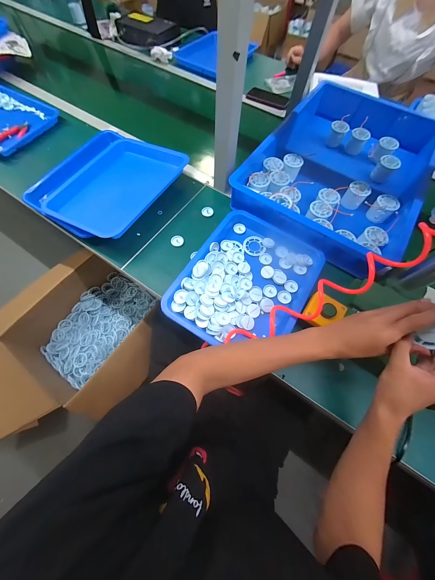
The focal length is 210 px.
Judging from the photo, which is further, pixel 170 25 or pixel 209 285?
pixel 170 25

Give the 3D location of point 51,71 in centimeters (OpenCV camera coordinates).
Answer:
(-121.2, -159.5, 155.0)

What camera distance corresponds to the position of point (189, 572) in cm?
14.3

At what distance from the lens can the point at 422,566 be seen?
0.53 m

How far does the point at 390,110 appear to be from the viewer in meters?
0.68

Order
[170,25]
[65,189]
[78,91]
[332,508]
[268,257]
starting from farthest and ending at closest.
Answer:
[78,91]
[170,25]
[65,189]
[268,257]
[332,508]

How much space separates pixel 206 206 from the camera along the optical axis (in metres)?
0.59

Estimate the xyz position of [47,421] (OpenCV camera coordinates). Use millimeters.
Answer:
(-845, 655, 1053)

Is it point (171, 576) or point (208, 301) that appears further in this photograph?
point (208, 301)

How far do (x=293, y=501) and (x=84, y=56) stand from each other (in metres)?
2.75

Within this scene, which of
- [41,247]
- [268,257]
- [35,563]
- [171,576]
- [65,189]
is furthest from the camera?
[41,247]

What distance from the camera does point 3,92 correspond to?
0.76 meters

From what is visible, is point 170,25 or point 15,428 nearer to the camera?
point 15,428

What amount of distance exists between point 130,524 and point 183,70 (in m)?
1.37

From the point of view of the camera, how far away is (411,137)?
0.69m

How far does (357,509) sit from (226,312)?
14.44 inches

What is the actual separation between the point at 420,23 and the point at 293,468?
5.183 feet

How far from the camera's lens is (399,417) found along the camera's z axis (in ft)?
0.98

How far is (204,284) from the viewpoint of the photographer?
0.47 meters

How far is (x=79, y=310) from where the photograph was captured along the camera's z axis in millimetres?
994

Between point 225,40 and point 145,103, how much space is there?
1.22 metres

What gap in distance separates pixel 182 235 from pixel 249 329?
0.29 meters

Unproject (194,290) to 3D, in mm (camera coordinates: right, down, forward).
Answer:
(-49, 1, 457)
